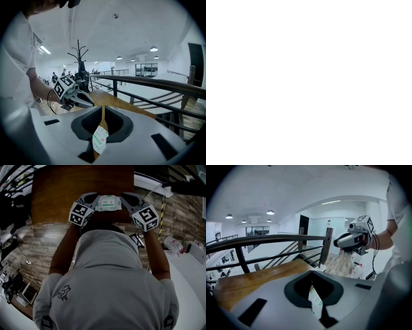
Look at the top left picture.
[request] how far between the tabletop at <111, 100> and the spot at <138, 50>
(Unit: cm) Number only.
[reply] 646.9
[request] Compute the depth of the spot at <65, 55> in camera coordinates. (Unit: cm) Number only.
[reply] 361.3
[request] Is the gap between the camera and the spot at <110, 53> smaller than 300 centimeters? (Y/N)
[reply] N
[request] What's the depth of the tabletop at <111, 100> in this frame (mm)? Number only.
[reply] 605
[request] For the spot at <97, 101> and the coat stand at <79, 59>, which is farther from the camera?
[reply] coat stand at <79, 59>
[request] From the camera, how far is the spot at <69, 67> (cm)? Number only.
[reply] 537.5
